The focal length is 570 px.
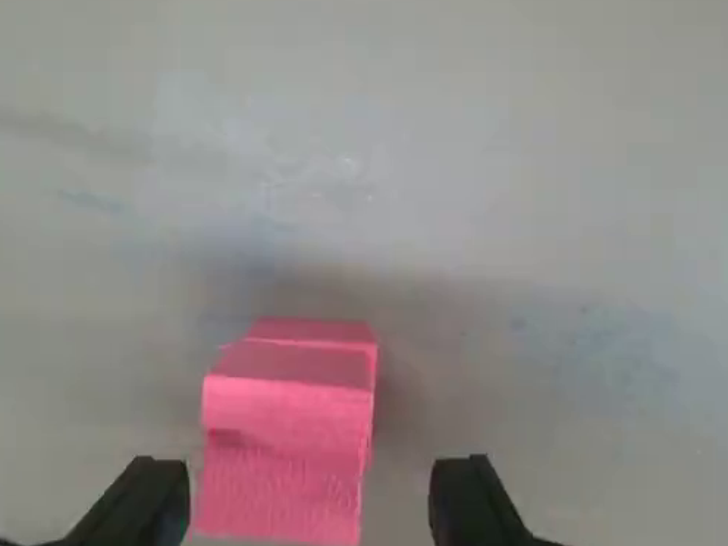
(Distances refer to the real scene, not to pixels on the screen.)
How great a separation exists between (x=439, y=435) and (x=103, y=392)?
19.1 cm

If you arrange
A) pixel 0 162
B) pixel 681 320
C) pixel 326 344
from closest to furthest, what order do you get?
1. pixel 326 344
2. pixel 0 162
3. pixel 681 320

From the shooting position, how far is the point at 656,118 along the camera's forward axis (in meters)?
0.31

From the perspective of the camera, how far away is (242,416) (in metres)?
0.20

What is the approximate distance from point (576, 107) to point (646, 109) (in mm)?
39

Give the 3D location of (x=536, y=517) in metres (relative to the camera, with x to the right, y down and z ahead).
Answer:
(0.101, 0.144, 0.331)

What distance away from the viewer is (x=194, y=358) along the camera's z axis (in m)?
0.31

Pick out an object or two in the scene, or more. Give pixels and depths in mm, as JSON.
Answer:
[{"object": "block", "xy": [289, 429], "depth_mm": 196}]

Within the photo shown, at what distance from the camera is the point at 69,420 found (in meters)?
0.31

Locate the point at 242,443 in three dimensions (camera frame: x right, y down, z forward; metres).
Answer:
(-0.042, 0.060, 0.195)

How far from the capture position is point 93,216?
30.3 cm

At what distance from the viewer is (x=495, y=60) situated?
306 millimetres

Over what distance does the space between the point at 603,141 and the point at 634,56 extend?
0.05 metres

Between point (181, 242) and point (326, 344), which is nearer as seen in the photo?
point (326, 344)

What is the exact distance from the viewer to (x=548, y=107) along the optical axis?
309 millimetres

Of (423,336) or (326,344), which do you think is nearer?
(326,344)

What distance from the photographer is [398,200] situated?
31.0 cm

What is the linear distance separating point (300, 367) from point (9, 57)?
0.760 feet
